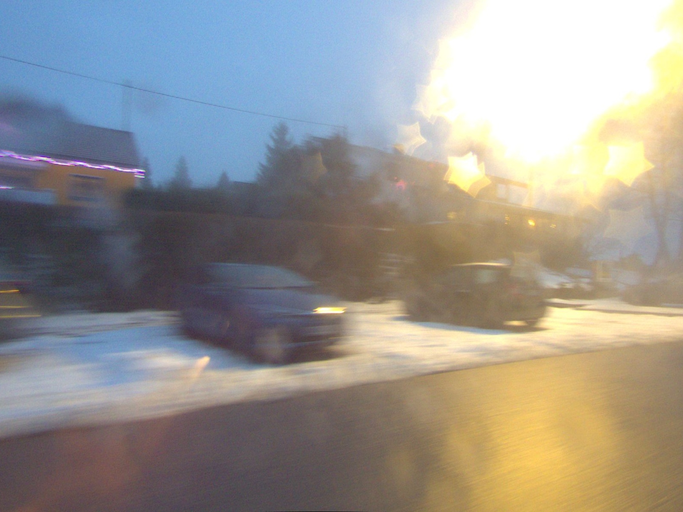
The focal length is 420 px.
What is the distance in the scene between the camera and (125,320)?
889 centimetres

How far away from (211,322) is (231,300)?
782 millimetres

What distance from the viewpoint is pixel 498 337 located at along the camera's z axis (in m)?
7.87

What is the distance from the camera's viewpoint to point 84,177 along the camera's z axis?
71.3 ft

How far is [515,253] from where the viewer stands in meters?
22.7

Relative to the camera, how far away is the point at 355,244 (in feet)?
42.2

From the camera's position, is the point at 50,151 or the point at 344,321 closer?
the point at 344,321

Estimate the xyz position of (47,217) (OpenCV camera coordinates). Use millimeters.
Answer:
(-6130, -774, 8461)

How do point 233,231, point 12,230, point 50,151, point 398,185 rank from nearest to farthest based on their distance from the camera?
point 12,230, point 233,231, point 50,151, point 398,185

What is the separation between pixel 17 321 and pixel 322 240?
817 cm

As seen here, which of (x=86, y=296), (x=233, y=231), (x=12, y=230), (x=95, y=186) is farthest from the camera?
(x=95, y=186)

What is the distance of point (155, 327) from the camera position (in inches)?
331

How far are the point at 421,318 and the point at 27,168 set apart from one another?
21.0 meters

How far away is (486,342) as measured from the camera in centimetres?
731

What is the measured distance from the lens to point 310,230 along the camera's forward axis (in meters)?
12.3

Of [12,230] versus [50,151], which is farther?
[50,151]

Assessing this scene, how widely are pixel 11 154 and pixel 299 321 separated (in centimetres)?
2151

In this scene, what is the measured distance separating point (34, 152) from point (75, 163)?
1811mm

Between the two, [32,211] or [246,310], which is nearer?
[246,310]

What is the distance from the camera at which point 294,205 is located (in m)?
13.2

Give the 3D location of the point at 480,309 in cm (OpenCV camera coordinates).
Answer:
(313, 117, 967)

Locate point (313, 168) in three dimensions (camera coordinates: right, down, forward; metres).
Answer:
(-1.26, -3.68, 18.36)

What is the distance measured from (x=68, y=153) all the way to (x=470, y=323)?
2128 cm
